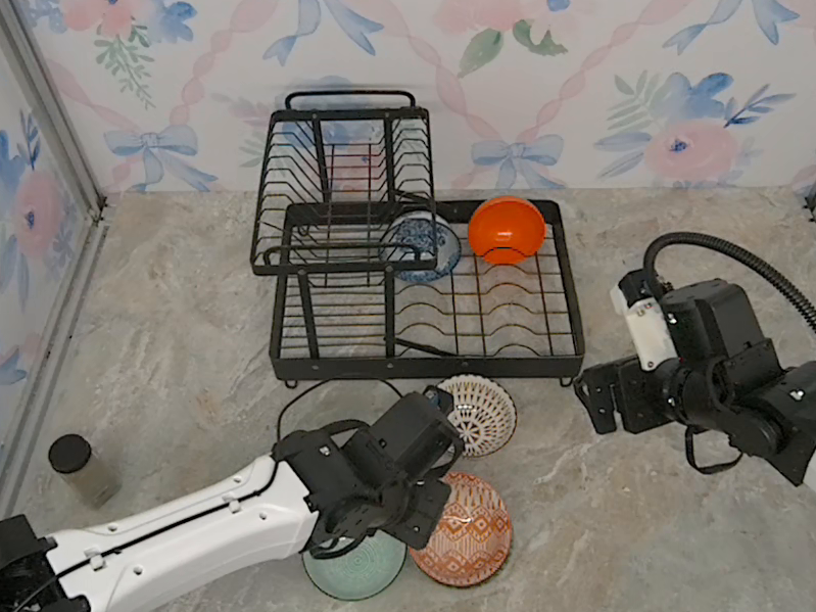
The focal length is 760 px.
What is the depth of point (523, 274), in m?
1.115
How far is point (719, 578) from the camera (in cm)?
86.0
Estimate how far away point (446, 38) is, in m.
1.052
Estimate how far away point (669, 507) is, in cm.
91.2
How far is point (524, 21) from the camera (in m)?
1.040
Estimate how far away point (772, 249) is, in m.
1.171
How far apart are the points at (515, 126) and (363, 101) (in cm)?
23.7
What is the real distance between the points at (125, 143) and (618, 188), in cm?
78.7
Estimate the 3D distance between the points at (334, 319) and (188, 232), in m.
0.290
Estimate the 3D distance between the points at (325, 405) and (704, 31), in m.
0.720
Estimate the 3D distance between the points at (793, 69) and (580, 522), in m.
0.703
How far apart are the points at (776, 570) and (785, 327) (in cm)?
35.9
